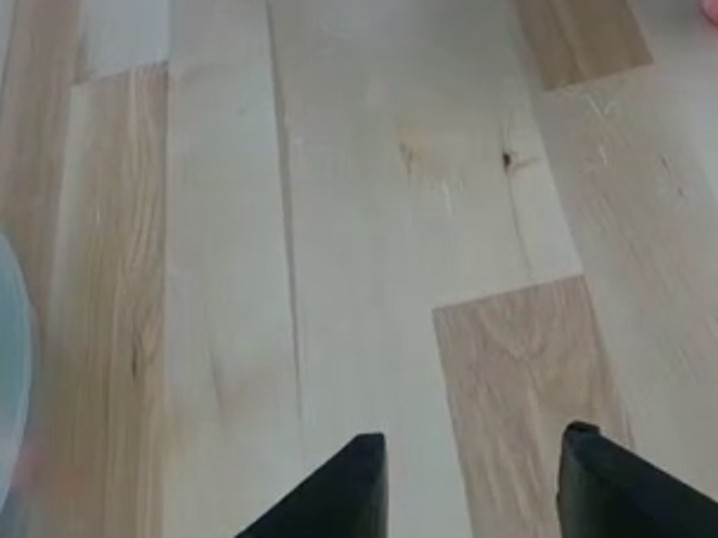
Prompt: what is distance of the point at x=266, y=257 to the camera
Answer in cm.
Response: 25.8 cm

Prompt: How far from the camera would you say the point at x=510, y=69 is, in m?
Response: 0.275 m

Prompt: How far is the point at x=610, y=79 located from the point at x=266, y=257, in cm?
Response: 13.0 cm

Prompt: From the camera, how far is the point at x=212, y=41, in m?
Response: 0.326 m

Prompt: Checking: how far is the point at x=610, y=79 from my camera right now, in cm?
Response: 26.1 cm

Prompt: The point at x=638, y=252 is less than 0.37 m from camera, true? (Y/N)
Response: Y

